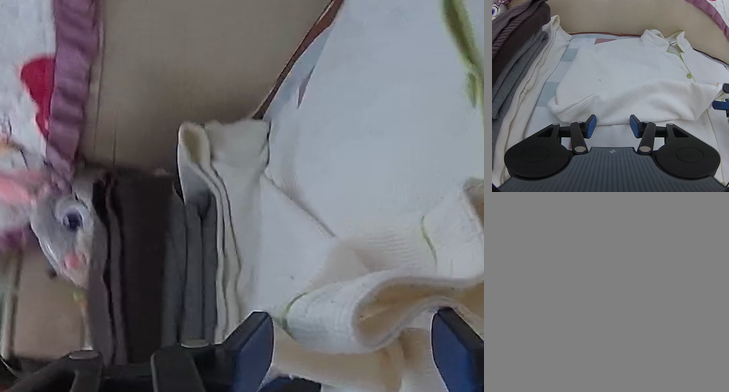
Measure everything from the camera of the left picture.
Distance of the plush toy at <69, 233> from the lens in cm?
about 83.5 cm

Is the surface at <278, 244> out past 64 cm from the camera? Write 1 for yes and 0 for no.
0

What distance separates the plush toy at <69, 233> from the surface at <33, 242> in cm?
about 22.2 cm

